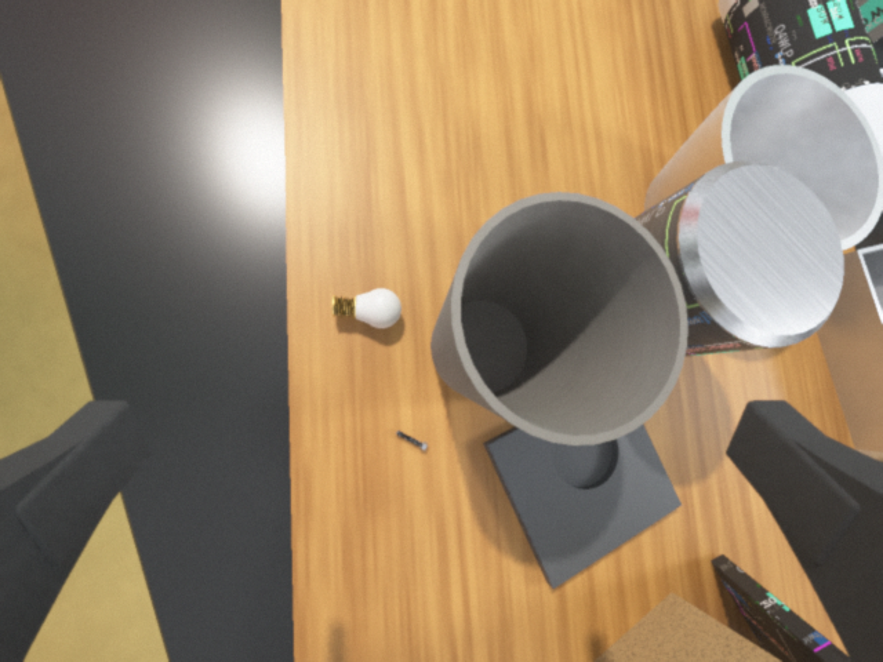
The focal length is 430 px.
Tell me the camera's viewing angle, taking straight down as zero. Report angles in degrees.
14 deg
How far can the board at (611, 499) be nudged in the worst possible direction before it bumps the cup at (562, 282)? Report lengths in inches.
0.7 in
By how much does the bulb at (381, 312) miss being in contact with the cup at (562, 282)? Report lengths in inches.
0.8 in
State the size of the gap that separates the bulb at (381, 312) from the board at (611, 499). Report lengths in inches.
3.3 in
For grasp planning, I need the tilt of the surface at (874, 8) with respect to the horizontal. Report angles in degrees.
90 deg
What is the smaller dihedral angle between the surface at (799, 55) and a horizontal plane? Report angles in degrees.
57 deg
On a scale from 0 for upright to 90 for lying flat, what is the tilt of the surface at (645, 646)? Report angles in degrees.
0 deg
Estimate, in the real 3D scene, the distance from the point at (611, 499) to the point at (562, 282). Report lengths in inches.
5.2 in
